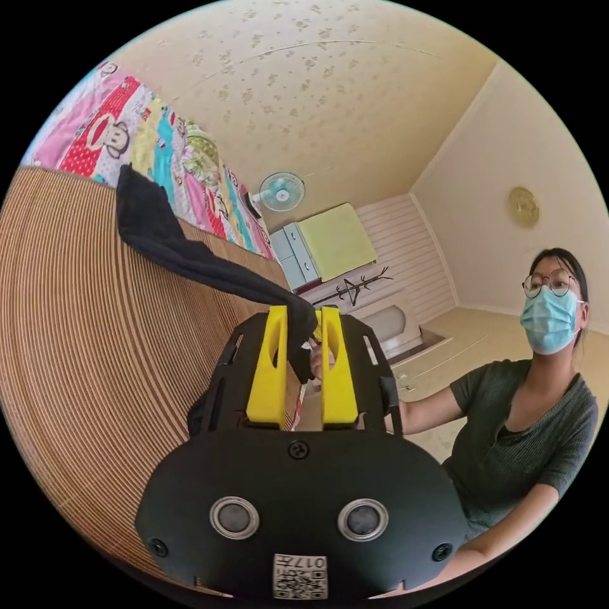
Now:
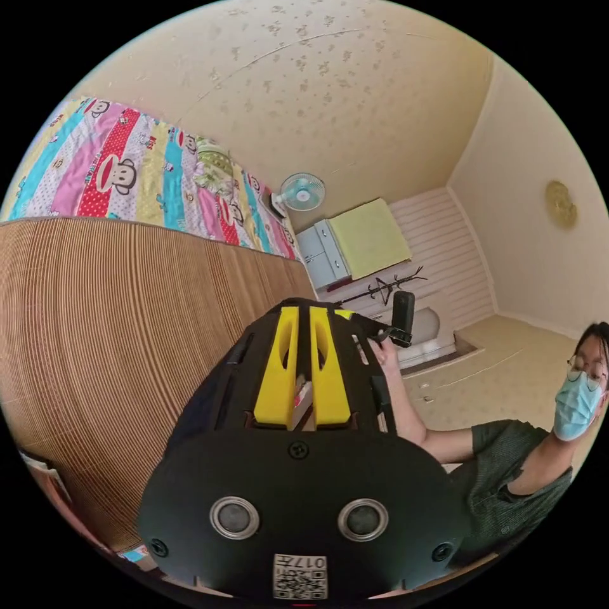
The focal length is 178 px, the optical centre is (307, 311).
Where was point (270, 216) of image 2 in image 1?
[248, 214]
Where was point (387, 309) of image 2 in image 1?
[355, 309]
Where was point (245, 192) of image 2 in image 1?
[226, 186]
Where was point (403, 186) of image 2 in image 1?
[370, 192]
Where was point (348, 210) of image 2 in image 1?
[317, 213]
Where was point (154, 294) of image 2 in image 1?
[147, 281]
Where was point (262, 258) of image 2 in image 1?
[247, 256]
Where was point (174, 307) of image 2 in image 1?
[172, 300]
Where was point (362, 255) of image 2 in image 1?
[331, 258]
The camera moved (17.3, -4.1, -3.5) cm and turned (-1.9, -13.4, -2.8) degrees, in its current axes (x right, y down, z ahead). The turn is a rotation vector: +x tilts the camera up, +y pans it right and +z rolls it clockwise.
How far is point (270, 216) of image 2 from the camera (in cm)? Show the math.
In image 1: (248, 214)
Lens distortion: too large to triangulate
Estimated depth ≈ 132.7 cm
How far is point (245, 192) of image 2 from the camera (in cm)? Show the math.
In image 1: (226, 186)
Lens distortion: too large to triangulate
Estimated depth ≈ 107.8 cm
